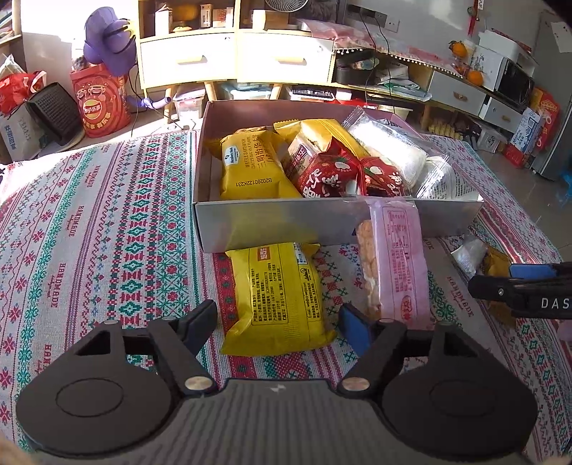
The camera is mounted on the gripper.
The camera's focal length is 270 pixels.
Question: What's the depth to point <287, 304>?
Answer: 0.135 m

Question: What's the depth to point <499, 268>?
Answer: 0.189 m

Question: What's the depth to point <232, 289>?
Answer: 0.175 m

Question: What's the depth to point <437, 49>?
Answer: 1.021 m

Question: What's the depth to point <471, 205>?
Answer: 0.194 m

